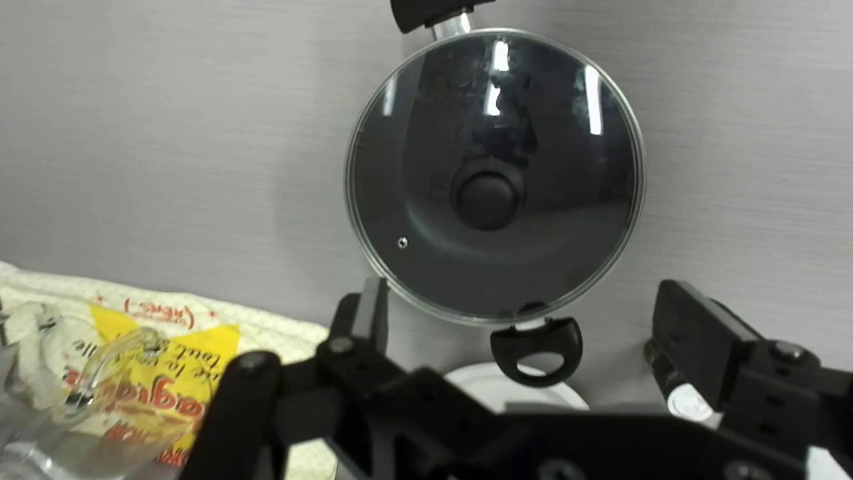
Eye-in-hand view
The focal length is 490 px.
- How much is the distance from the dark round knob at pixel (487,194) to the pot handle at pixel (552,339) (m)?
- Best guess: 0.154 meters.
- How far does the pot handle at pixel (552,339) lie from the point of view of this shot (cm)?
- Depth: 43.8 centimeters.
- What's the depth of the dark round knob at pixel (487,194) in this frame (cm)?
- It's 37.2 centimeters away.
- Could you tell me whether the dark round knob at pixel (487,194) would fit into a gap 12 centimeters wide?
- yes
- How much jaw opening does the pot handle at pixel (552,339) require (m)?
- Close to 0.055 meters.
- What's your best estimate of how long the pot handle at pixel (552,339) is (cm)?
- 8.1 centimeters end to end.
